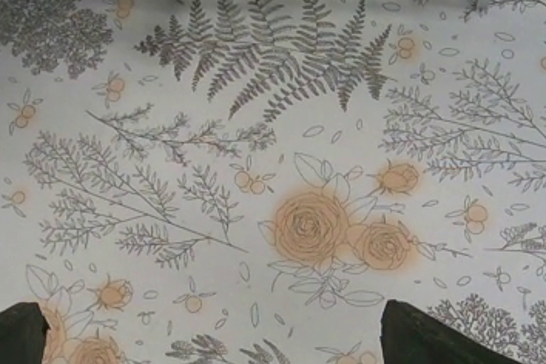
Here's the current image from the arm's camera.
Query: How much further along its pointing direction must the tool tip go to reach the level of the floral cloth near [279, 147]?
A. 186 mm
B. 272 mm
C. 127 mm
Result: A
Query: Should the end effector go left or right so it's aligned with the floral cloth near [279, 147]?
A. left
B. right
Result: B
